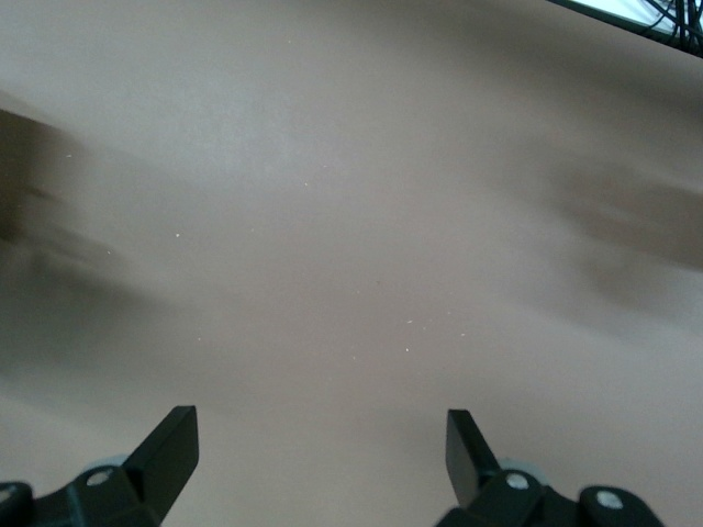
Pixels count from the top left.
Straight-line distance, the point at column 331, row 435 to the point at column 531, row 339 in mm?
=> 305 millimeters
Straight-line distance, the point at column 121, row 376 to the point at column 665, row 288 in mm?
=> 757 millimeters
Straight-line distance, the point at column 96, row 137 to the point at column 426, row 482 in mm?
=> 667 millimeters
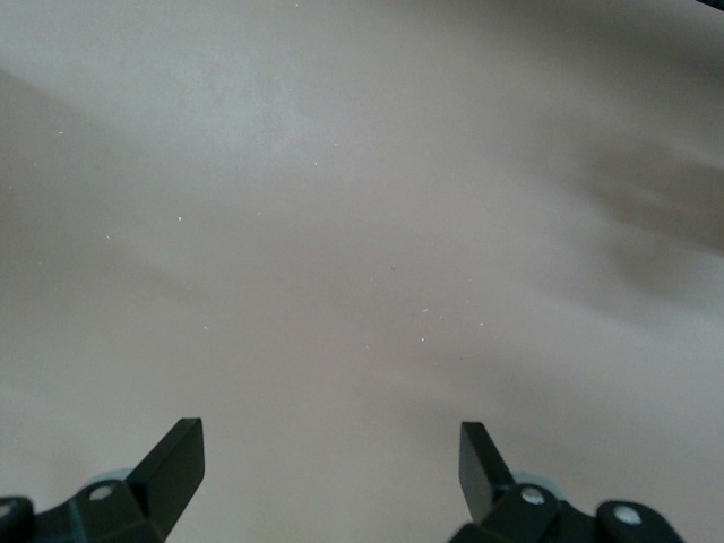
Straight-line distance, the point at column 669, row 325 to the point at column 292, row 518 in mm?
=> 569 millimeters
Straight-line distance, the point at column 548, row 243 to the point at column 681, row 293 in mm?
=> 179 millimeters
Straight-line distance, the point at column 260, row 411 to the point at column 284, row 343 in mm?
=> 104 millimeters
